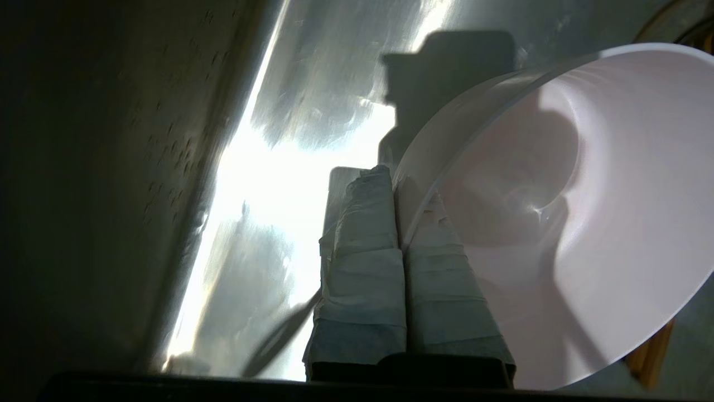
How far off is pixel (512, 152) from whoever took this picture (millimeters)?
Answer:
About 170 millimeters.
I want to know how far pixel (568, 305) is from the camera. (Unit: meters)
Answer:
Estimated at 0.178 meters.
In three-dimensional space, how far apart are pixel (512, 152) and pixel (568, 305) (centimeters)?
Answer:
The distance is about 8.1 centimeters.
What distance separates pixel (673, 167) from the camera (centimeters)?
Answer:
Around 15.1 centimeters.
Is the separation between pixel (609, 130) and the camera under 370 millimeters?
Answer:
yes
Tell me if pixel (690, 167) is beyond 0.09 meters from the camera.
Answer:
yes
